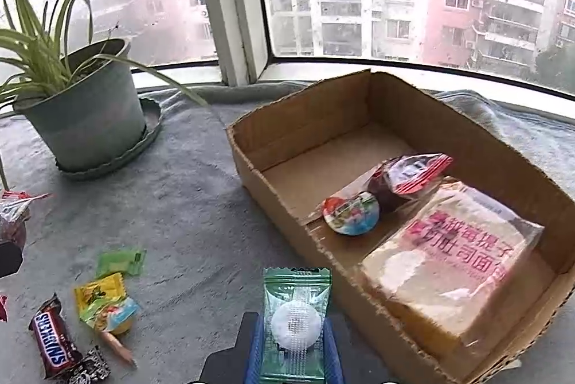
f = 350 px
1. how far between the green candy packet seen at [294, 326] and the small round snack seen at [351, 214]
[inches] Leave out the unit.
5.8
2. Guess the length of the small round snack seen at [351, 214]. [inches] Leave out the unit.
1.6
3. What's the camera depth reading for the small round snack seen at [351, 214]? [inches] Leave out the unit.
10.1
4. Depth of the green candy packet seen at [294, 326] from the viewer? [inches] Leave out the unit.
4.9
